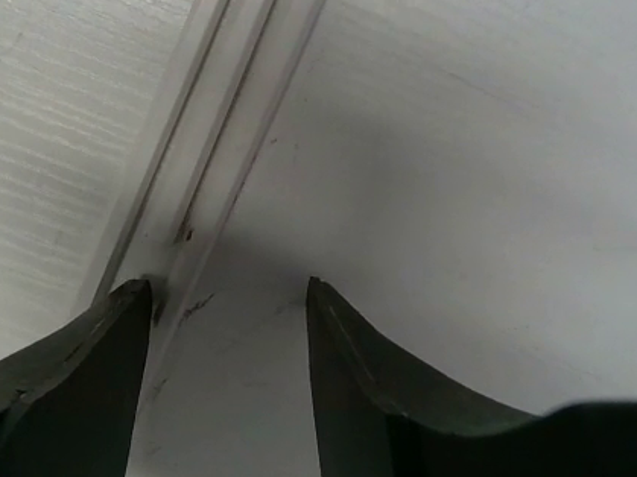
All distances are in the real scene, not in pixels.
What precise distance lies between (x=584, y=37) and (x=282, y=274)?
8.7cm

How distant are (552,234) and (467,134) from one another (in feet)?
0.114

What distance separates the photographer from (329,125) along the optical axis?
137 mm

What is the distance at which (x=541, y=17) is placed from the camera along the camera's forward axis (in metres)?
0.133

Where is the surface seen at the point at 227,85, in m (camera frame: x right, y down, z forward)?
(-0.020, -0.034, 0.131)

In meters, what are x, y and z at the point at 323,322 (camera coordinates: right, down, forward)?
(0.001, 0.016, 0.117)

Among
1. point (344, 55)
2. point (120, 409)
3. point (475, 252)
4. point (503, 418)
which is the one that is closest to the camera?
point (503, 418)

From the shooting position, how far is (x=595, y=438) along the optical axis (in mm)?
35

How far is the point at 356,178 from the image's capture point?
5.59 inches

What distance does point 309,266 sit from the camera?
149 mm

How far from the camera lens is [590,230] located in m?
0.153

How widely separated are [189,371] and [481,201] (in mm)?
86

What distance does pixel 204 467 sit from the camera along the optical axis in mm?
168

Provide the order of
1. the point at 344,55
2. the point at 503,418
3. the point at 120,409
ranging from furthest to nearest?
the point at 344,55 > the point at 120,409 > the point at 503,418

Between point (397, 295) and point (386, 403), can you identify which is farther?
point (397, 295)

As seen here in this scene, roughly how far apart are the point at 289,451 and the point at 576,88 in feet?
0.389

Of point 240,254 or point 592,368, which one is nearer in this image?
point 240,254

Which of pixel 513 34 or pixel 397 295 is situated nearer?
pixel 513 34

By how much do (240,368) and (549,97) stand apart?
3.94 inches

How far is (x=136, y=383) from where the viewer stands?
4.90 inches

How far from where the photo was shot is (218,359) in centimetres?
15.6

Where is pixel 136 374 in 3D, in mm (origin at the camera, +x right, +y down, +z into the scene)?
(-39, 29, 124)
